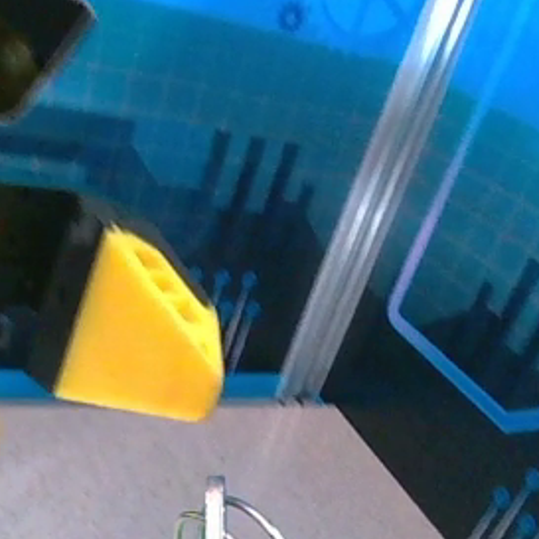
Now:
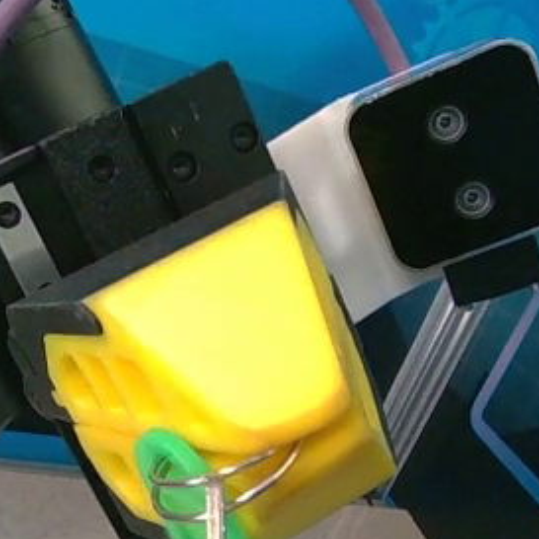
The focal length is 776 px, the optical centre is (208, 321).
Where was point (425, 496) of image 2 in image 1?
[352, 390]
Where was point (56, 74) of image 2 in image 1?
moved
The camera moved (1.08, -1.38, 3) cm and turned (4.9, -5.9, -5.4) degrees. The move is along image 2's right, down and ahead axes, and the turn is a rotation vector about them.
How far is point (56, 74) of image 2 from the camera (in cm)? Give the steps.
Same point in image 1: it moved, so can't triangulate
Estimated depth ≈ 22.5 cm
